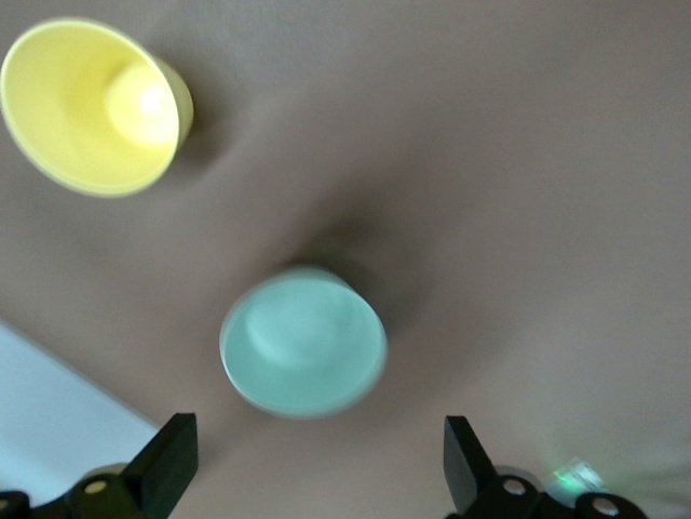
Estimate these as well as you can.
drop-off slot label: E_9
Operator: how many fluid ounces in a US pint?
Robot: There are 16 US fluid ounces in a US pint.
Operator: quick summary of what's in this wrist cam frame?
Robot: A yellow cup and a teal cup sit on a plain grey-brown surface, with black gripper fingers at the bottom edge, a pale flat area at lower left and a small shiny greenish item at lower right.
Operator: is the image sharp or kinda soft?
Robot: It's a bit soft, with blurry shadows and little fine detail on the surface.
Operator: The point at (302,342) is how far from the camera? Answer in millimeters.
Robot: 339 mm
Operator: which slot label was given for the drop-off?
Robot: The drop-off slot is E_9.
